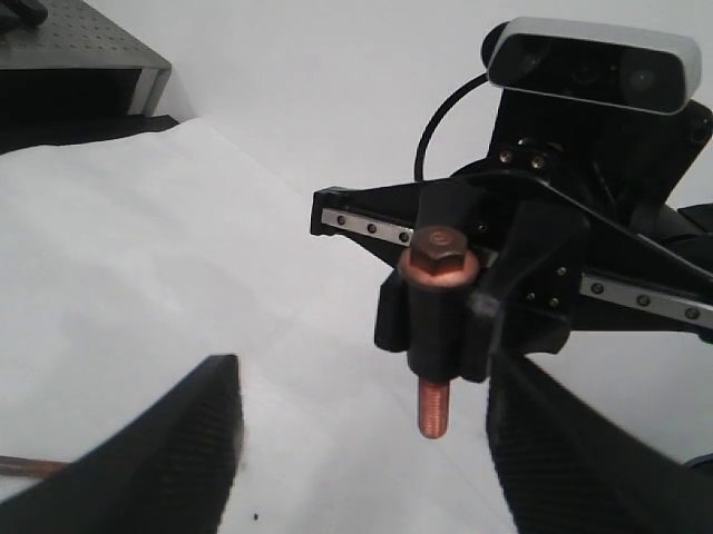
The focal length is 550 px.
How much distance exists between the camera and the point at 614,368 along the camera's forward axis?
75.4cm

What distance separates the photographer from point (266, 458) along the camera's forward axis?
0.40 meters

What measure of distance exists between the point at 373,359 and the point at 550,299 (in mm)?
404

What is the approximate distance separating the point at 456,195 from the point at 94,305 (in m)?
0.34

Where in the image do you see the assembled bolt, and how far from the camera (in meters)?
(440,259), 0.132 meters

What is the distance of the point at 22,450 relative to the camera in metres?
0.31

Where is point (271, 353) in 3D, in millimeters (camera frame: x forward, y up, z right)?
(497, -99, -78)

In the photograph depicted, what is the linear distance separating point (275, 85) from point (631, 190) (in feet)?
1.94

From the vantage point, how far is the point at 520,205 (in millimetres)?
194

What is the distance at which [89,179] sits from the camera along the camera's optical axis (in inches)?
21.92

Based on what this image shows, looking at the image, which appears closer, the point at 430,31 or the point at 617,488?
the point at 617,488

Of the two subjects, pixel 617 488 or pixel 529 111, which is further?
pixel 529 111

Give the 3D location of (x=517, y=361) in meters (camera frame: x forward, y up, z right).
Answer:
(0.109, -0.023, 0.031)

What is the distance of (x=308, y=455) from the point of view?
0.43 meters

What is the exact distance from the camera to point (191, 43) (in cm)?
78.2

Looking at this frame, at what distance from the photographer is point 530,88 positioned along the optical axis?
219mm

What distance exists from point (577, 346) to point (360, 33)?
0.51 metres
